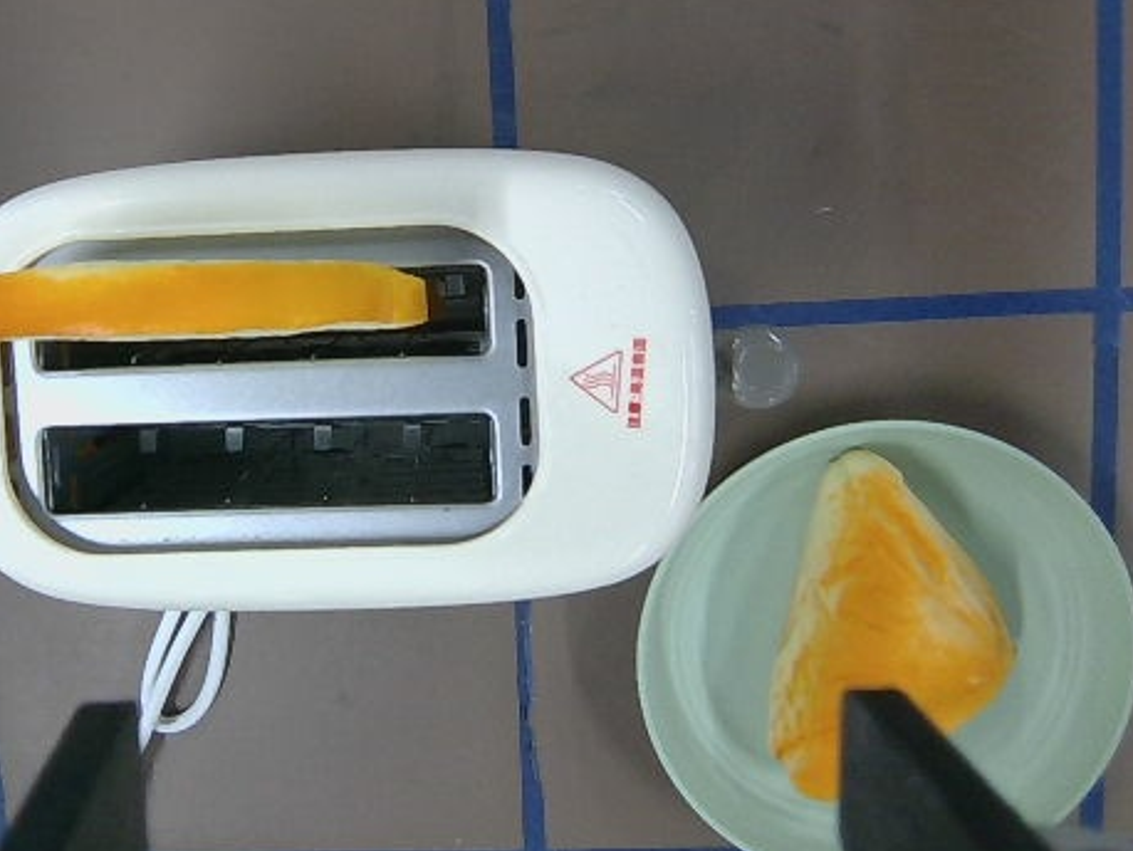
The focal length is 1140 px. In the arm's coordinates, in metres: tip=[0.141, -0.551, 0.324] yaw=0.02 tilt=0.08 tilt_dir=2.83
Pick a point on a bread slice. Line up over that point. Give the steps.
Bread slice: at (196, 303)
Where the gripper would land: (487, 471)
Offset right in the picture ≈ -0.055 m
Offset up in the picture ≈ 0.055 m
Picture right, in the arm's axes = (cos(yaw), sin(yaw)) = (cos(0.02), sin(0.02)) = (1.000, 0.020)
Picture up, in the arm's axes = (-sin(yaw), cos(yaw)) = (-0.020, 1.000)
Move = offset right × picture right + offset up × picture up = -0.055 × (1.000, 0.020) + 0.055 × (-0.020, 1.000) = (-0.056, 0.054) m
Target = tip + move = (0.141, -0.551) + (-0.056, 0.054) = (0.085, -0.497) m
Distance to move = √((-0.056)² + 0.054²) = 0.078 m
Lined up already (within 0.02 m)? 0.078 ≥ 0.02, so no
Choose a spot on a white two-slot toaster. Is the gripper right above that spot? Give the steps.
White two-slot toaster: at (592, 481)
Where the gripper would land: (487, 471)
Offset right in the picture ≈ 0.029 m
Offset up in the picture ≈ -0.002 m
Picture right, in the arm's axes = (cos(yaw), sin(yaw)) = (cos(0.02), sin(0.02)) = (1.000, 0.020)
Picture up, in the arm's axes = (-sin(yaw), cos(yaw)) = (-0.020, 1.000)
Move = offset right × picture right + offset up × picture up = 0.029 × (1.000, 0.020) + (-0.002) × (-0.020, 1.000) = (0.029, -0.001) m
Target = tip + move = (0.141, -0.551) + (0.029, -0.001) = (0.170, -0.552) m
Distance to move = √(0.029² + (-0.001)²) = 0.029 m
Lined up (within 0.02 m)? 0.029 ≥ 0.02, so no
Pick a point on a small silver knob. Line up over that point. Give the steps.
Small silver knob: at (753, 369)
Where the gripper would land: (487, 471)
Offset right in the picture ≈ 0.078 m
Offset up in the picture ≈ 0.026 m
Picture right, in the arm's axes = (cos(yaw), sin(yaw)) = (cos(0.02), sin(0.02)) = (1.000, 0.020)
Picture up, in the arm's axes = (-sin(yaw), cos(yaw)) = (-0.020, 1.000)
Move = offset right × picture right + offset up × picture up = 0.078 × (1.000, 0.020) + 0.026 × (-0.020, 1.000) = (0.077, 0.028) m
Target = tip + move = (0.141, -0.551) + (0.077, 0.028) = (0.218, -0.523) m
Distance to move = √(0.077² + 0.028²) = 0.082 m
Lined up already (within 0.02 m)? 0.082 ≥ 0.02, so no
